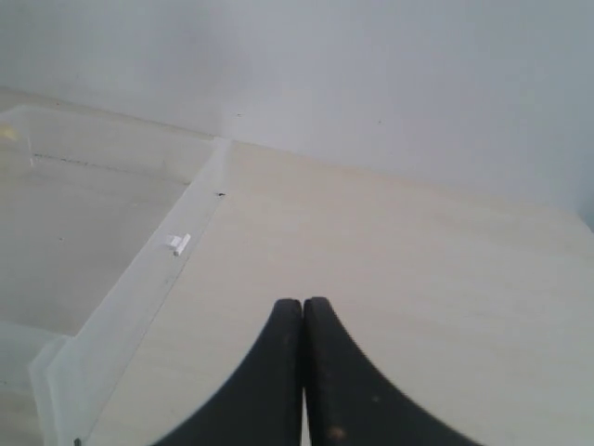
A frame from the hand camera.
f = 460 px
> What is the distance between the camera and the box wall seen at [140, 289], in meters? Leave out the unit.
0.334
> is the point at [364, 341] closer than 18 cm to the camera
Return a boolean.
False
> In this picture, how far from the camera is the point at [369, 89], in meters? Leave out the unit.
0.641
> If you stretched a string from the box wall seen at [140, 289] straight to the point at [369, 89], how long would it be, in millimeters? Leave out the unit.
436
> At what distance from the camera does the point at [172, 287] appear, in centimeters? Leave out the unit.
40.6
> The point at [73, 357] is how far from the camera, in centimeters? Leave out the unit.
25.5
